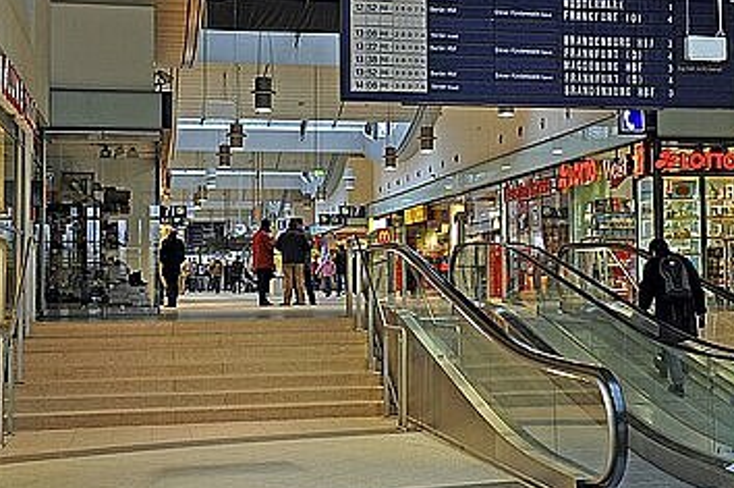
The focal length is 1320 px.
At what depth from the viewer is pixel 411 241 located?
34.5 meters

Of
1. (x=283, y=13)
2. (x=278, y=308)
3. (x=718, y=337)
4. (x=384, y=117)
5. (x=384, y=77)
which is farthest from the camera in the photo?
(x=384, y=117)

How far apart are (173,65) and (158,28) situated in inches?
163

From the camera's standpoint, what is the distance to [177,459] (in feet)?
32.8

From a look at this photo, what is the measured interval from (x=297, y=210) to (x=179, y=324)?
38.6 m

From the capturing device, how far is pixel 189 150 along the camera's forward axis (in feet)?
116

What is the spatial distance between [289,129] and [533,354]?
1118 inches

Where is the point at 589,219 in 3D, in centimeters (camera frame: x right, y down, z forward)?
(346, -38, 2042)

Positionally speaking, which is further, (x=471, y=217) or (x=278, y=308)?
(x=471, y=217)

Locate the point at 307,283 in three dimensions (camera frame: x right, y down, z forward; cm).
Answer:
(-97, 65, 2206)

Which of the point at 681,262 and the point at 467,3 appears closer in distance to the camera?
the point at 467,3

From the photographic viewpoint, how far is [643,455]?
9.31 meters

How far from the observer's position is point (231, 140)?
23.1 m

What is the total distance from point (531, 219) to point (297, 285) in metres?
4.48

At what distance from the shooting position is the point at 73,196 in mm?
18758

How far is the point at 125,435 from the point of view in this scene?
11.7 m

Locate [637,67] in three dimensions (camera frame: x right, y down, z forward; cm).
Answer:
(203, -132, 978)

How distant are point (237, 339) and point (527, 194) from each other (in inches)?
398

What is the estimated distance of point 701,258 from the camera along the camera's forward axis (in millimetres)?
18095

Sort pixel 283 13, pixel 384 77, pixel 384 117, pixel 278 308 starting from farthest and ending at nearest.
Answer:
pixel 384 117 → pixel 283 13 → pixel 278 308 → pixel 384 77

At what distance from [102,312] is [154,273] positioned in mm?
2171

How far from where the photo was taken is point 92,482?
29.4 feet

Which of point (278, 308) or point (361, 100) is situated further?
point (278, 308)
